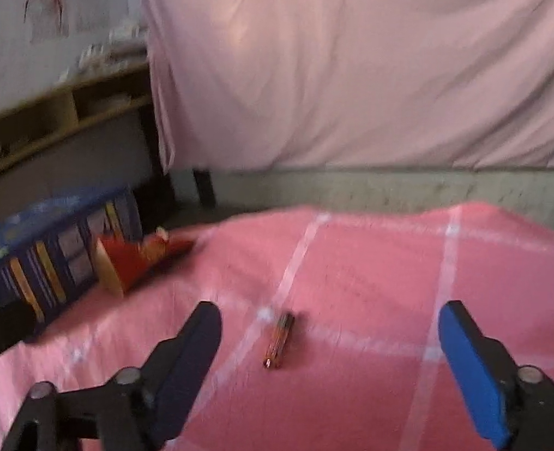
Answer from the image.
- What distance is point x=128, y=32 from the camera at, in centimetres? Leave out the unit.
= 119.0
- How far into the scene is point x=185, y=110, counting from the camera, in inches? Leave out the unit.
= 49.8
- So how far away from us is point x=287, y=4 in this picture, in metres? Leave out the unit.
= 0.937
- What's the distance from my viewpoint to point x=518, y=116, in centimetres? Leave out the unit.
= 75.7
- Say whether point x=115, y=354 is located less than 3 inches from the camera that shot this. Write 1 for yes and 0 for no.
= 0
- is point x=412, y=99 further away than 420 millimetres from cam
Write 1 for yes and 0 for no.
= 1
